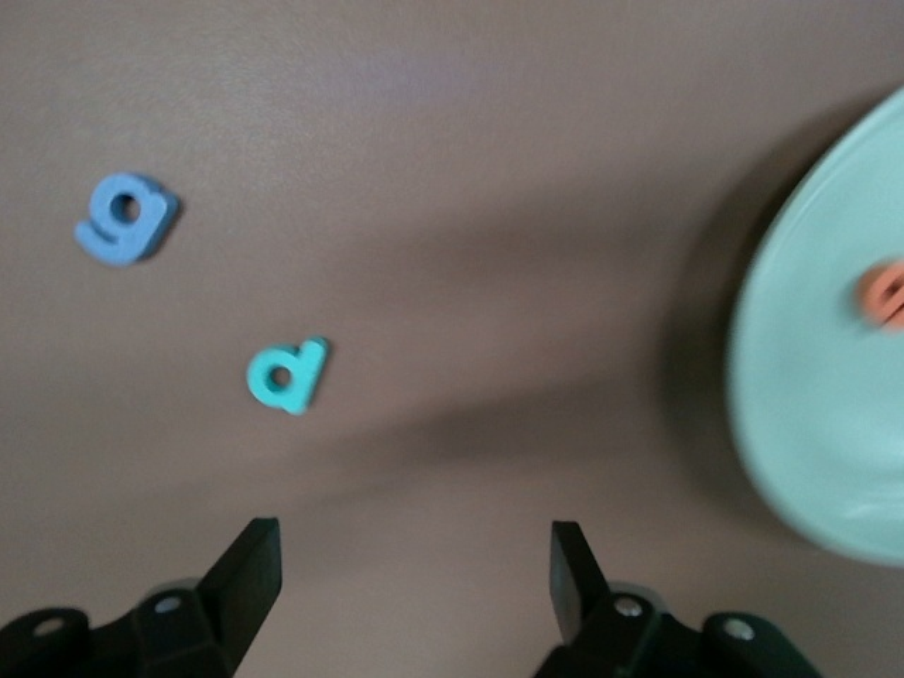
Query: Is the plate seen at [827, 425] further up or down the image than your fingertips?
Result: Up.
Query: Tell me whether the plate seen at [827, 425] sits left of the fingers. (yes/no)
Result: No.
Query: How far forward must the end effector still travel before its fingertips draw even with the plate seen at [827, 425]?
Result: 6.4 cm.
